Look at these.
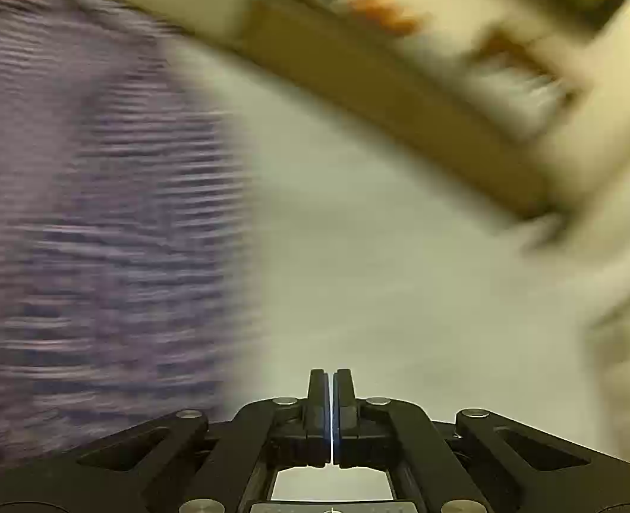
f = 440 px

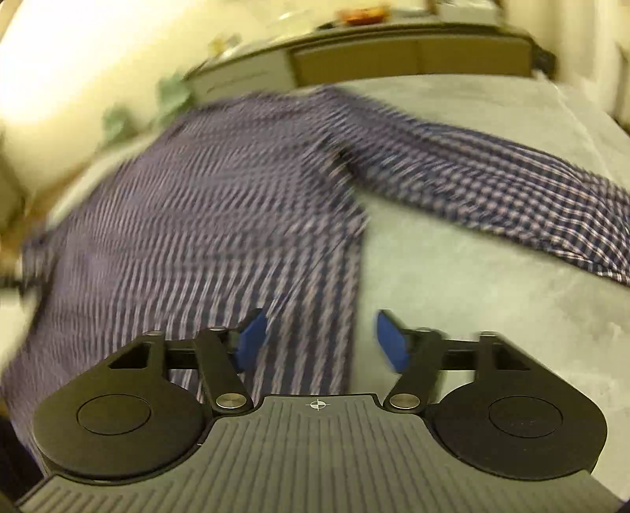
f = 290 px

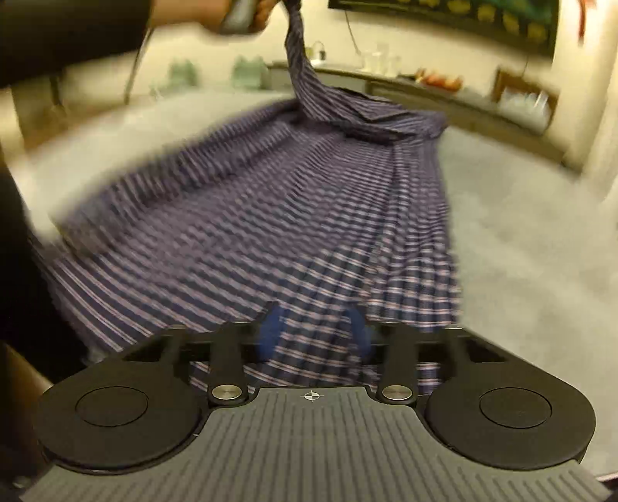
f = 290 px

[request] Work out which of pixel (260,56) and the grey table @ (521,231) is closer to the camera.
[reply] the grey table @ (521,231)
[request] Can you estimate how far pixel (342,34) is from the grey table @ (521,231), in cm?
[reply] roughly 172.4cm
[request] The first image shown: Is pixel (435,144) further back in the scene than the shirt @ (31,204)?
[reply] yes
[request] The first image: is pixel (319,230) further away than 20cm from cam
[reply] yes
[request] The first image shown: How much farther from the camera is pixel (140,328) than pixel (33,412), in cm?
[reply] roughly 6.4cm
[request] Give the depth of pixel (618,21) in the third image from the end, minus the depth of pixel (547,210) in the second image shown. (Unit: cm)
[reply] 93.8cm
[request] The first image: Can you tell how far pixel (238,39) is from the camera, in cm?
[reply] roughly 126.4cm
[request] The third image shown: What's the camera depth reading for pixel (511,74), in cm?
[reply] roughly 109.7cm
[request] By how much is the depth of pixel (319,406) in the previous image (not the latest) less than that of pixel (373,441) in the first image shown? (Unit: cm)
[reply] 2.8cm
